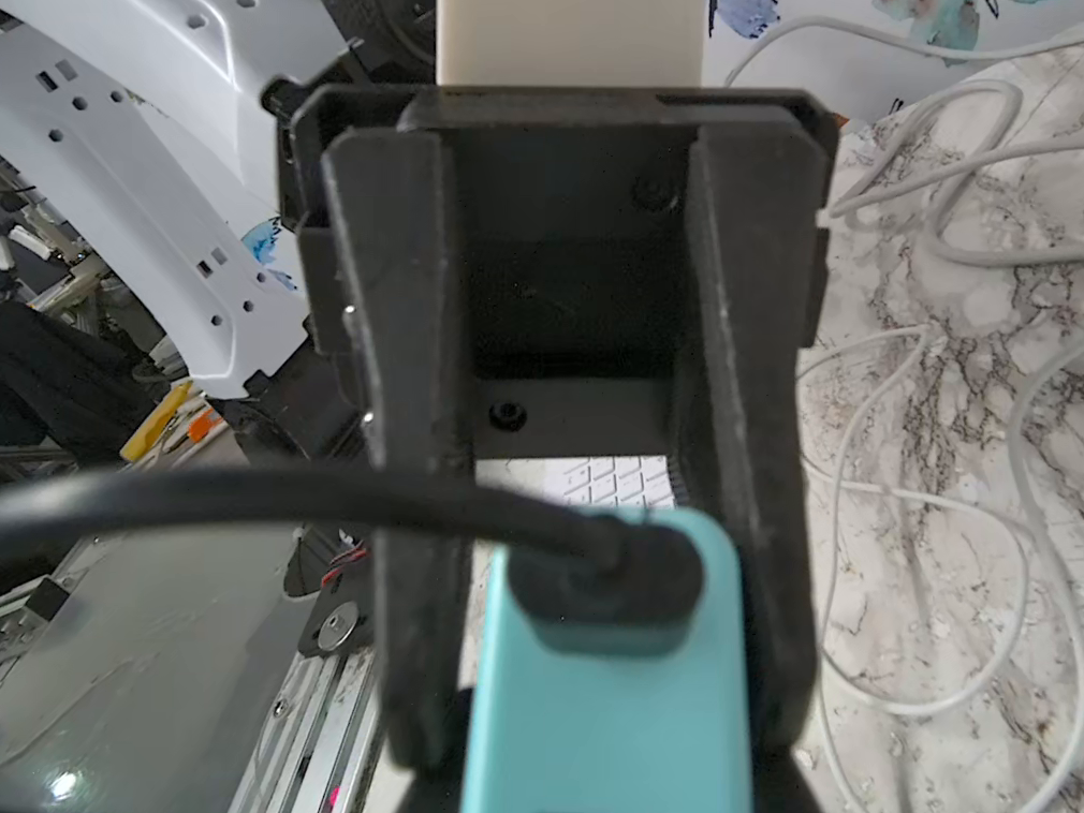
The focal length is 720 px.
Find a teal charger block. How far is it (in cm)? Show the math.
Position in the image: (612, 742)
Opposite edges: (468, 738), (749, 738)
Size in the image = 749 - 468 = 281 px
Actual size ≈ 2.7 cm
Distance = focal length · actual size / size in the image = 720 · 2.7 / 281 = 6.9 cm
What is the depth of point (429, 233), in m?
0.087
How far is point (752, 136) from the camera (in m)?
0.101
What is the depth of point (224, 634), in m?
0.531
